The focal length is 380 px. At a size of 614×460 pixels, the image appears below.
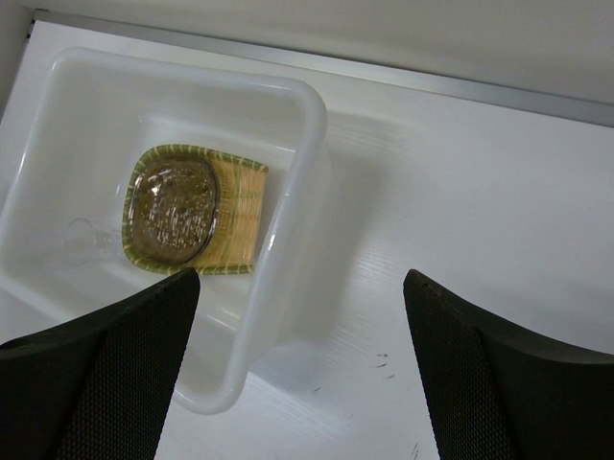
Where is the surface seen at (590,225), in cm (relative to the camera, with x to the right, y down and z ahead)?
(25.5, -0.2, 34.5)

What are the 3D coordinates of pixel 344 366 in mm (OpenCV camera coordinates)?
(32, 154, 415)

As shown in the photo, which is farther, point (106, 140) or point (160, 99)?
point (106, 140)

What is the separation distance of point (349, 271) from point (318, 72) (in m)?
0.250

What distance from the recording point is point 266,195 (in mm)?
467

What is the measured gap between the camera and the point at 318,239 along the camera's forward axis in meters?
0.442

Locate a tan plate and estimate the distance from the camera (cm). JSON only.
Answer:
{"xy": [245, 206], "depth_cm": 44.5}

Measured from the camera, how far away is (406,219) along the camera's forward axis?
0.408 m

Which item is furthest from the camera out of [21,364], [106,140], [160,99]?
[106,140]

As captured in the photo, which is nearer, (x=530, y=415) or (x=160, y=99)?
(x=530, y=415)

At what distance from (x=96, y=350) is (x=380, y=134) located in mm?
394

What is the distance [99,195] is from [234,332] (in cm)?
27.9

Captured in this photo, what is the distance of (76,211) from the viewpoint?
507mm

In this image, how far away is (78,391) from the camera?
7.4cm

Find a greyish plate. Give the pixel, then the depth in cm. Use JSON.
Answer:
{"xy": [173, 206], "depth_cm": 48.1}

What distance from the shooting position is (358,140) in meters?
0.439

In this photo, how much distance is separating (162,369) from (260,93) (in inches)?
12.09

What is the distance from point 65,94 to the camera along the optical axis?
46.2cm

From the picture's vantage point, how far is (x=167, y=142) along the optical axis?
0.541m
